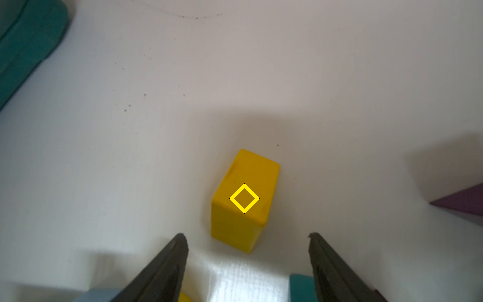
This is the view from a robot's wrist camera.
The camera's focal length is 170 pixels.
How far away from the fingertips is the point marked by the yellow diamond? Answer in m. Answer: roughly 0.028 m
